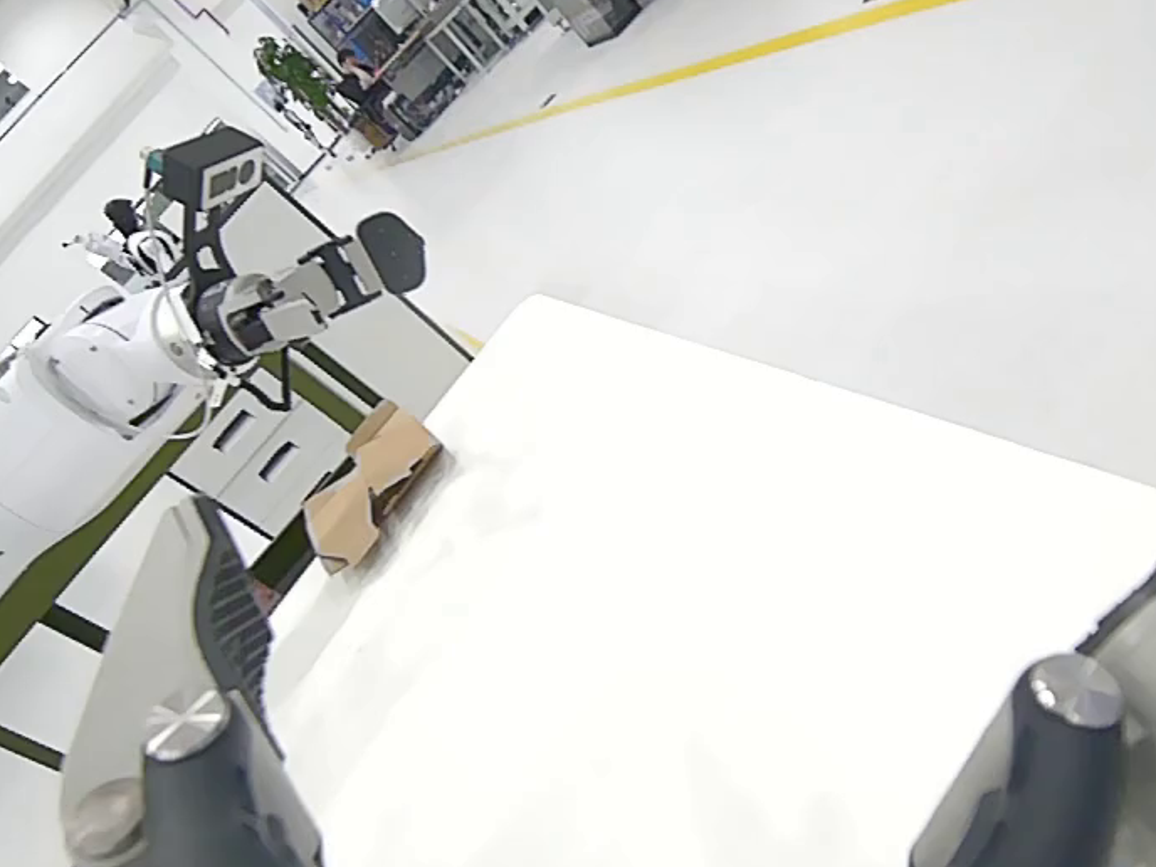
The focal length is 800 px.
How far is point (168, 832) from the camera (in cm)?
6.7
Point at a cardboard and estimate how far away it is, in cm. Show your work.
Pixel: (382, 461)
Edge pixels: (318, 557), (414, 417)
Size in the image = √((414 - 318)² + (557 - 417)²) = 170 px
Physical size ≈ 15.3 cm
Distance from the camera = focal length × physical size / size in the image = 800 × 15.3 / 170 = 72.0 cm
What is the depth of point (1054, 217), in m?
1.323
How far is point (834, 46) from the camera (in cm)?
229.2
